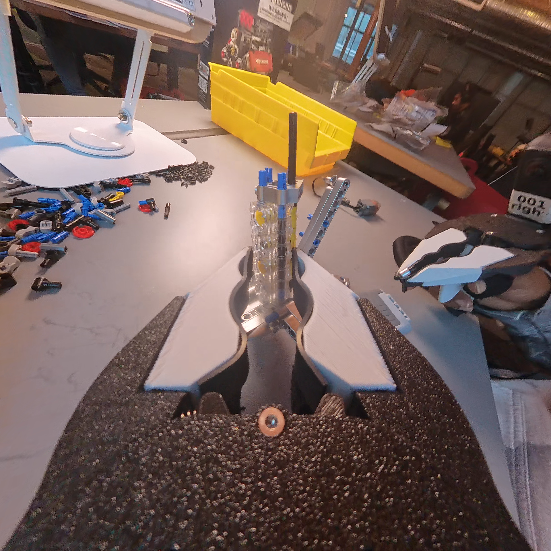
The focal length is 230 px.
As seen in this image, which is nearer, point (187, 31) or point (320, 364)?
point (320, 364)

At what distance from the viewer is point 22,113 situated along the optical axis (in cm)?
32.1

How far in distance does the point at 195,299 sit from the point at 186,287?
13.5cm

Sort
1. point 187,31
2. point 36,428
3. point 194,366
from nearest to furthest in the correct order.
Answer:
point 194,366
point 36,428
point 187,31

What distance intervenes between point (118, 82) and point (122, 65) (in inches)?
5.02

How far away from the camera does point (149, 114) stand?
457mm

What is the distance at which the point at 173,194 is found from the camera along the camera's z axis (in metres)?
0.310

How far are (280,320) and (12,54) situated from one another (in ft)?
1.119

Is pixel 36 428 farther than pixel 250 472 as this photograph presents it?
Yes

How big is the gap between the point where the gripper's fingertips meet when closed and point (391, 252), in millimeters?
319

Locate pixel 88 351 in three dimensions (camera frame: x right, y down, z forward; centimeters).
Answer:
(-12.8, 5.2, 15.8)

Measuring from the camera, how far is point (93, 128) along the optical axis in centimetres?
34.2

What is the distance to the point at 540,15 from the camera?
4.025m

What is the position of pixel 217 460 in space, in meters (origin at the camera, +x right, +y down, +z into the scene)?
(-0.011, 0.037, 0.046)

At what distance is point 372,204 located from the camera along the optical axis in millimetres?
458

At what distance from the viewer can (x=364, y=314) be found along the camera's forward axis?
0.287 ft

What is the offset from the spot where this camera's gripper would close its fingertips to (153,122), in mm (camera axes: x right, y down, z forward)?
(-232, -276, 288)

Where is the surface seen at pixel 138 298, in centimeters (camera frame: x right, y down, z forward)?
(-11.6, 2.0, 19.6)

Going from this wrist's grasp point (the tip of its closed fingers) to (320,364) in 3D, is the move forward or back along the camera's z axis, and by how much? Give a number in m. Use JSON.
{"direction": "back", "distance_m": 0.083}

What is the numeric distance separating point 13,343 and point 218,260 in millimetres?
162

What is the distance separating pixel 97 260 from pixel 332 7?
584.4 cm

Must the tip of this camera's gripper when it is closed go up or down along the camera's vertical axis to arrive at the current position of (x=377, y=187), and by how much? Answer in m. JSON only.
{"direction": "up", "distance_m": 0.220}

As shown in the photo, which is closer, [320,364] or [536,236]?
[320,364]

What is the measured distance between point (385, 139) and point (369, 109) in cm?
21.9

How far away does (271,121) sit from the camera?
17.99 inches

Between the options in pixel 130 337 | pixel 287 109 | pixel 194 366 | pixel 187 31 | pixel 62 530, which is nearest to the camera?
pixel 62 530

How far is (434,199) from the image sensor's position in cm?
66.8
